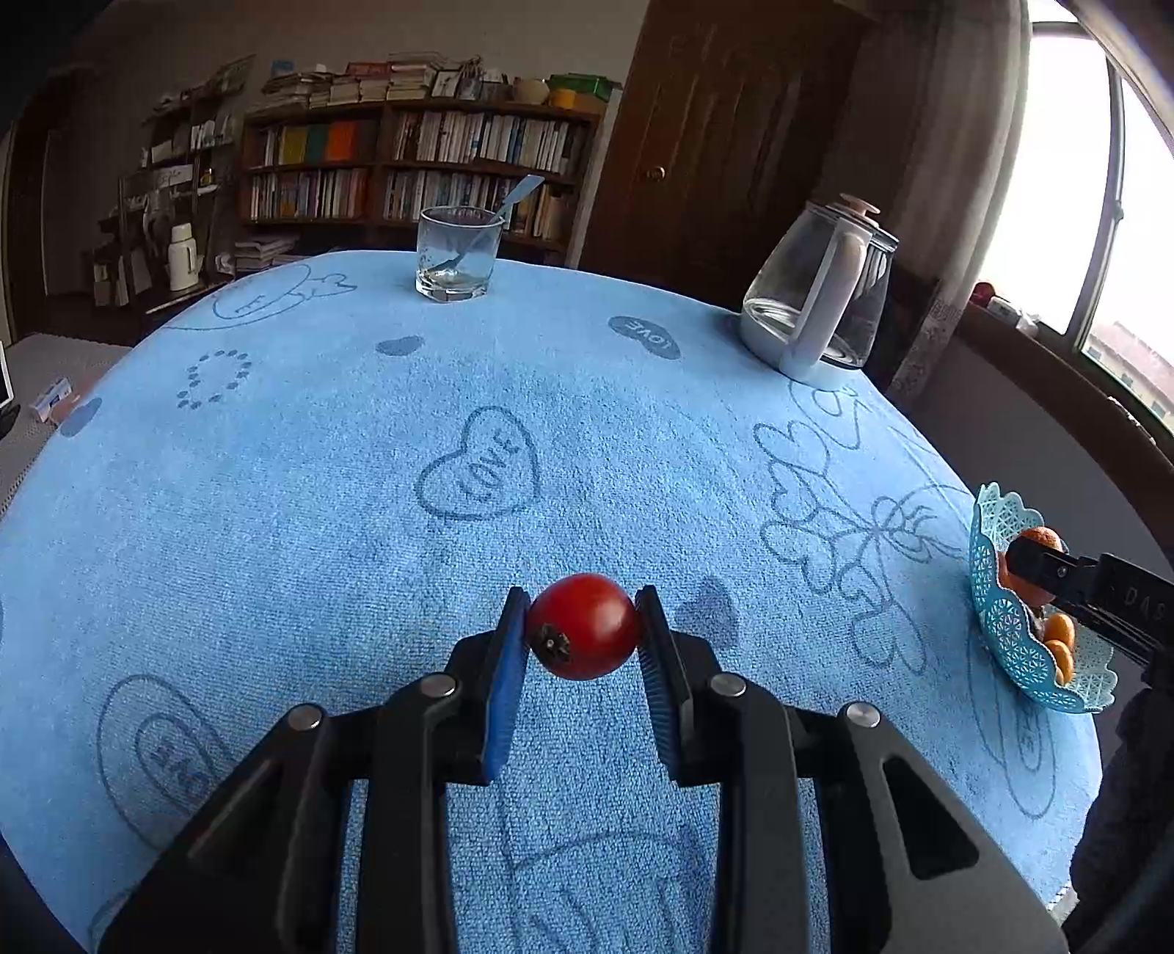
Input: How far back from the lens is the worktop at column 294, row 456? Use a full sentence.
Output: The distance between the lens and the worktop at column 294, row 456 is 7.2 inches.
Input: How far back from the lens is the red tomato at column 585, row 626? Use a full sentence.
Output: The distance between the lens and the red tomato at column 585, row 626 is 4.1 inches.
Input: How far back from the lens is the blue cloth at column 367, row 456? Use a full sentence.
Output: The distance between the lens and the blue cloth at column 367, row 456 is 7.8 inches.
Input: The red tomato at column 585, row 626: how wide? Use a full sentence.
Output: To grasp the red tomato at column 585, row 626, the gripper must open about 1.1 inches.
